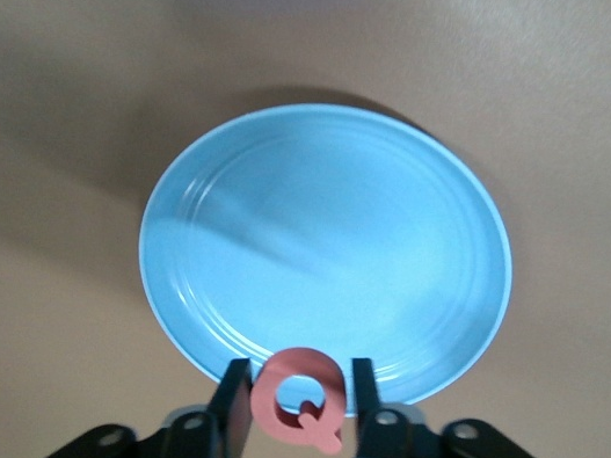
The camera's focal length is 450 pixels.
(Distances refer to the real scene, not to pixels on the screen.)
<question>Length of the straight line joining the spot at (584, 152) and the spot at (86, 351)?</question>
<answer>33.4 cm</answer>
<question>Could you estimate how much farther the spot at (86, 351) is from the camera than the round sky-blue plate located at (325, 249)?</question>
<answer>7.1 cm</answer>
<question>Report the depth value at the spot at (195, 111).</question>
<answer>22.8 cm</answer>
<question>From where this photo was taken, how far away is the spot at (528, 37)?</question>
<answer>19.0 cm</answer>
